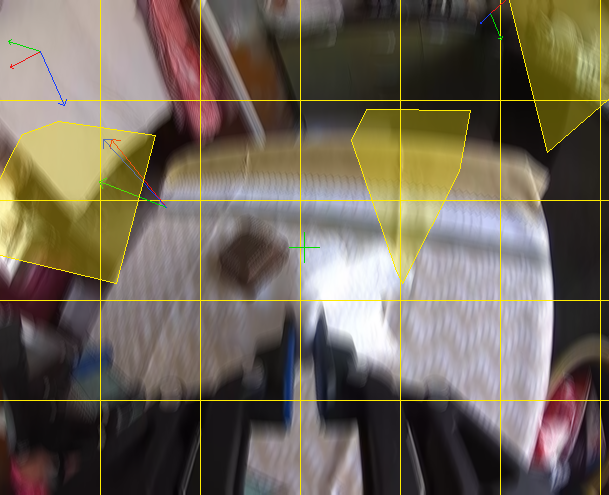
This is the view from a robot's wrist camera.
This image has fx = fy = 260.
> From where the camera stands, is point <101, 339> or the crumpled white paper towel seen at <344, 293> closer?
the crumpled white paper towel seen at <344, 293>
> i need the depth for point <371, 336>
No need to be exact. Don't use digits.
one hundred thirty-seven millimetres
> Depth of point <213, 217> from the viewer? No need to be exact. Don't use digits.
three hundred seventy-one millimetres
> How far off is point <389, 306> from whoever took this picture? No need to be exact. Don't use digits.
two hundred twenty-nine millimetres
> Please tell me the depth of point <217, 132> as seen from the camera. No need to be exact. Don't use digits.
one thousand three hundred fourteen millimetres
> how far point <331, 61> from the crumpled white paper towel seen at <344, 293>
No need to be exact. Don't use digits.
one thousand six hundred fifty-five millimetres
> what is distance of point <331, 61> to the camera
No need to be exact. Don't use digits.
one thousand three hundred seven millimetres
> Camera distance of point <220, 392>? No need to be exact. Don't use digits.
sixty-four millimetres
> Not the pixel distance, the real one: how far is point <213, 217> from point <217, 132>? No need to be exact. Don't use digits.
one thousand one hundred seventy-two millimetres
